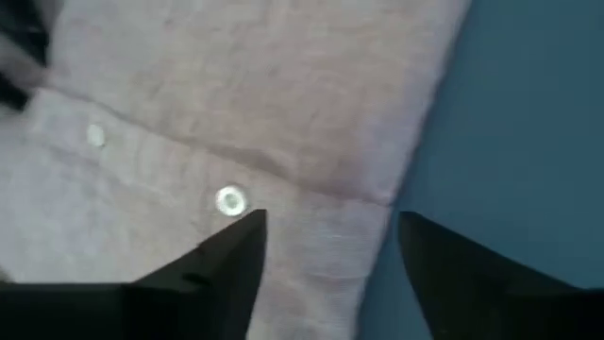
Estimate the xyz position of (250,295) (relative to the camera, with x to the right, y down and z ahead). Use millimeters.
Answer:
(-13, 30, 74)

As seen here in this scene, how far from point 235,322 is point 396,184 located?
0.108 meters

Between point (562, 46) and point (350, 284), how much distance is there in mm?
139

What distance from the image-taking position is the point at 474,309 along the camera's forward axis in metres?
0.062

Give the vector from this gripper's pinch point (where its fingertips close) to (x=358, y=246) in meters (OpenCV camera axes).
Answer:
(0.018, 0.021, 0.051)

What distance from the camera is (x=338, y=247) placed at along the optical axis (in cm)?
15.9

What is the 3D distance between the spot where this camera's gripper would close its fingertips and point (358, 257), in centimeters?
6.0

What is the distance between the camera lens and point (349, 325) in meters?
0.158

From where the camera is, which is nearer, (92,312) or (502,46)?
(92,312)

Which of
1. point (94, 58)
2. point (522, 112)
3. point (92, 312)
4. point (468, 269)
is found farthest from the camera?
point (94, 58)

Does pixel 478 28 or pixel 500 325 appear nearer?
pixel 500 325

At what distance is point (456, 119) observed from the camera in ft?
0.450

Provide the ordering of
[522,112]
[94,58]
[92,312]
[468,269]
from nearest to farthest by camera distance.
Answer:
1. [92,312]
2. [468,269]
3. [522,112]
4. [94,58]

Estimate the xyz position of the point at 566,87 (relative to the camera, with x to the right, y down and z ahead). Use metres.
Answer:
(0.103, -0.033, 0.118)

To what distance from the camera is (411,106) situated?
144mm

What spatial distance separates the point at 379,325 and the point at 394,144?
3.68 inches

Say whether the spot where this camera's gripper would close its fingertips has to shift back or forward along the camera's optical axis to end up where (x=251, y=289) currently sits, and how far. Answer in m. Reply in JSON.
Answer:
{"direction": "back", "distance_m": 0.034}

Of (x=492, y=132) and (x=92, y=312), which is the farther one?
(x=492, y=132)

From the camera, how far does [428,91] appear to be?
5.54 inches

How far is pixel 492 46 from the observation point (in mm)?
129

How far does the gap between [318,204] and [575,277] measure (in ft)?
0.359

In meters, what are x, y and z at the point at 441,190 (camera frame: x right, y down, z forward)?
(0.065, 0.009, 0.143)

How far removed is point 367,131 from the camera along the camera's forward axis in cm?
15.3

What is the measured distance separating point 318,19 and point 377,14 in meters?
0.031

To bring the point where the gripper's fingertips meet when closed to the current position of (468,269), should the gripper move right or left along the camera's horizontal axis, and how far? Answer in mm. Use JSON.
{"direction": "right", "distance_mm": 25}

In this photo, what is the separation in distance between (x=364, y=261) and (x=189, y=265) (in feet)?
0.372

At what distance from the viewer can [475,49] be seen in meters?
0.132
